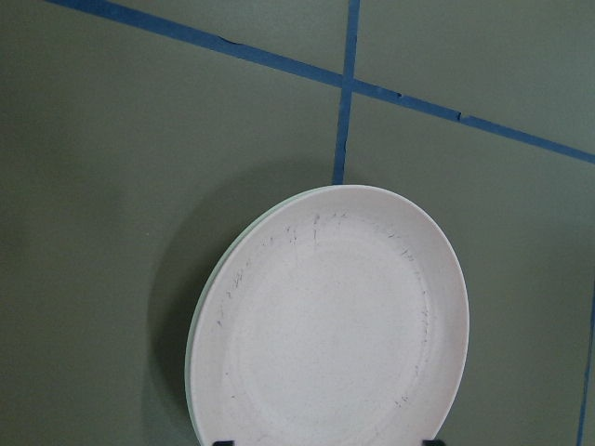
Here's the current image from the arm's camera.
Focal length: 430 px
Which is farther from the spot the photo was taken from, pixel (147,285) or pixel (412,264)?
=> pixel (412,264)
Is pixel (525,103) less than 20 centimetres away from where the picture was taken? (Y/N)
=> N
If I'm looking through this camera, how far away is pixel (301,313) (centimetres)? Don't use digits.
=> thirty-one centimetres
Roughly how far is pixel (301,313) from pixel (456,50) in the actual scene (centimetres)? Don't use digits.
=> twenty-seven centimetres
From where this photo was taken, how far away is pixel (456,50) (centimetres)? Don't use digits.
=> thirty-eight centimetres
